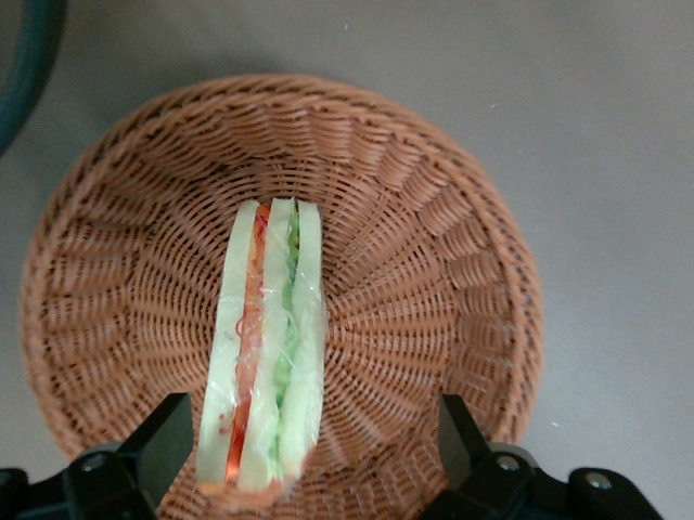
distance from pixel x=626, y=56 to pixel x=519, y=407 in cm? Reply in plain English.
Measured point to point, pixel x=626, y=56 and pixel x=519, y=407 are 22.3 cm apart.
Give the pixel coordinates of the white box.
This image doesn't seem to have a white box in it.
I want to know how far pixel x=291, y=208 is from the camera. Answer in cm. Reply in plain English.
Pixel x=291, y=208 is at a depth of 24.1 cm.
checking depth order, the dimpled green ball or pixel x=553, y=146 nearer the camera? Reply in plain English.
I don't see any dimpled green ball in this image.
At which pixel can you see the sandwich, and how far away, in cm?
x=265, y=347, 20.4 cm
